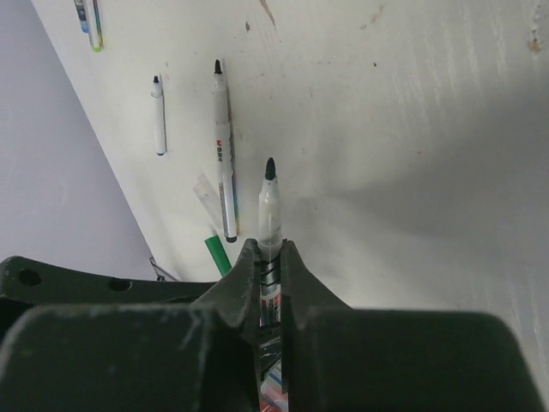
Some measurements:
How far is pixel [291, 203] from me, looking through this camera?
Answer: 7.1 inches
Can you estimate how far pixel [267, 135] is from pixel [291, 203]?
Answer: 1.5 inches
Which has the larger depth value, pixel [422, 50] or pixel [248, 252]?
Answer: Pixel [248, 252]
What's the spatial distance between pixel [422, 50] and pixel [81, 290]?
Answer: 5.8 inches
